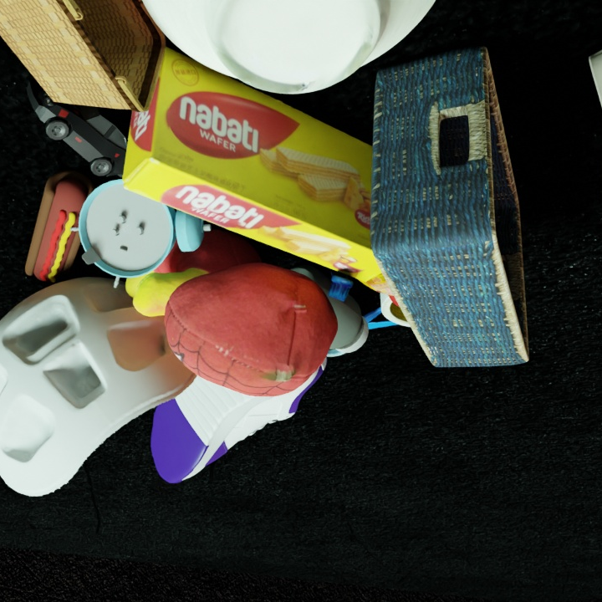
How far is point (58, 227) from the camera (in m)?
0.639
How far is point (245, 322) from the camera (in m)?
0.559
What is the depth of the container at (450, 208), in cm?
52.1
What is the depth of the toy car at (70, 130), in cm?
52.9
